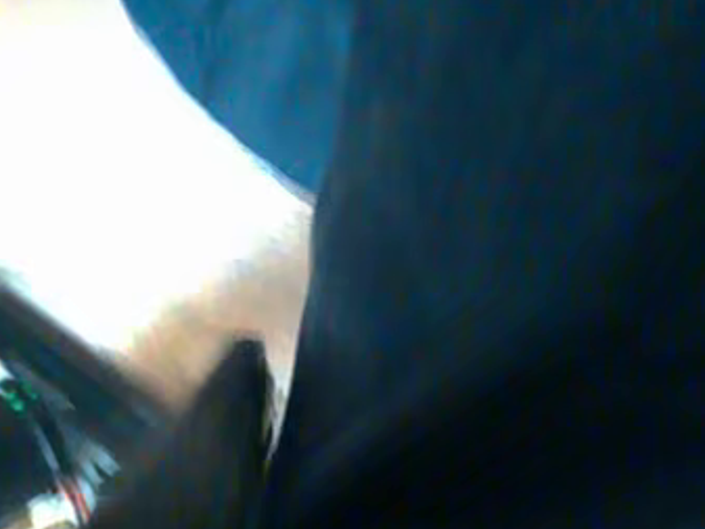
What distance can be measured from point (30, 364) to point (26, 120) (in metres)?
0.118

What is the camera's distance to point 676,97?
0.165 metres

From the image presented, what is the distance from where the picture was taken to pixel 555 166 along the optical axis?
0.184 m

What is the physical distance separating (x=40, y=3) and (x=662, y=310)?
254mm

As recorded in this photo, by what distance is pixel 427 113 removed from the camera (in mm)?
201

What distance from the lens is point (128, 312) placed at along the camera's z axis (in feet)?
0.960

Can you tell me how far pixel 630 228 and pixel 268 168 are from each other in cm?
11.6

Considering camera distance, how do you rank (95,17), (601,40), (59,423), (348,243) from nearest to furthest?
1. (601,40)
2. (348,243)
3. (95,17)
4. (59,423)

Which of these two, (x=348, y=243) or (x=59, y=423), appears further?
(x=59, y=423)

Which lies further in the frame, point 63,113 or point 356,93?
point 63,113

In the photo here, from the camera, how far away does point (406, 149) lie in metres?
0.204

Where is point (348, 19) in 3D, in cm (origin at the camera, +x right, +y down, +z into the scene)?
(-0.2, -7.7, 21.3)

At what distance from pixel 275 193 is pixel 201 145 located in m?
0.036

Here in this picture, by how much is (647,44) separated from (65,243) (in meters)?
0.249

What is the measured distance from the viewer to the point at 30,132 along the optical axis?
0.971ft

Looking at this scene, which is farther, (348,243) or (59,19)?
(59,19)

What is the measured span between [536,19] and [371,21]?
0.052 metres

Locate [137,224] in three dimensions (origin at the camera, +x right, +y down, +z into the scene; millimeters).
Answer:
(-89, -16, 274)

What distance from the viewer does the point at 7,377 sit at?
1.055ft

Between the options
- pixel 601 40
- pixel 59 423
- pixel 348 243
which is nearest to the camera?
pixel 601 40

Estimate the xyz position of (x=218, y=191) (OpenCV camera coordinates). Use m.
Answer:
(-0.049, -0.027, 0.244)

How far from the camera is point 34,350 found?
1.076ft

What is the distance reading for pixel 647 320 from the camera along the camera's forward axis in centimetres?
17.6
